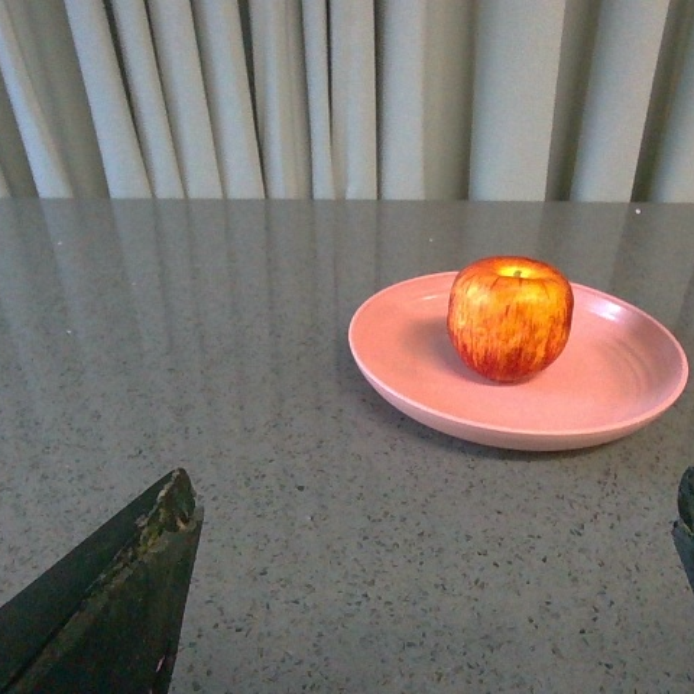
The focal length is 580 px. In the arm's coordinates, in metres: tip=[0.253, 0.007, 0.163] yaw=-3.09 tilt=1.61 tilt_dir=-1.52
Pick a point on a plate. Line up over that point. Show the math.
Plate: at (605, 398)
Going straight down, the gripper lands: below the image
Gap right in the image ≈ 0.126 m
Gap up in the image ≈ 0.199 m
Image right, in the arm's axes = (cos(yaw), sin(yaw)) = (cos(-3.09), sin(-3.09)) = (-0.999, -0.052)
Image up, in the arm's axes = (-sin(yaw), cos(yaw)) = (0.052, -0.999)
Move = gap right × image right + gap up × image up = 0.126 × (-0.999, -0.052) + 0.199 × (0.052, -0.999) = (-0.116, -0.205) m
Target = tip + move = (0.253, 0.007) + (-0.116, -0.205) = (0.137, -0.198) m
Length of the move = √((-0.116)² + (-0.205)²) = 0.236 m
Lined up before moving (within 0.02 m)? 0.236 ≥ 0.02, so no
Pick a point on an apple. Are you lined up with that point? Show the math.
Apple: at (508, 318)
Going straight down, the gripper lands: below the image
Gap right in the image ≈ 0.064 m
Gap up in the image ≈ 0.198 m
Image right, in the arm's axes = (cos(yaw), sin(yaw)) = (cos(-3.09), sin(-3.09)) = (-0.999, -0.052)
Image up, in the arm's axes = (-sin(yaw), cos(yaw)) = (0.052, -0.999)
Move = gap right × image right + gap up × image up = 0.064 × (-0.999, -0.052) + 0.198 × (0.052, -0.999) = (-0.054, -0.201) m
Target = tip + move = (0.253, 0.007) + (-0.054, -0.201) = (0.199, -0.194) m
Length of the move = √((-0.054)² + (-0.201)²) = 0.208 m
Lined up (within 0.02 m)? 0.208 ≥ 0.02, so no
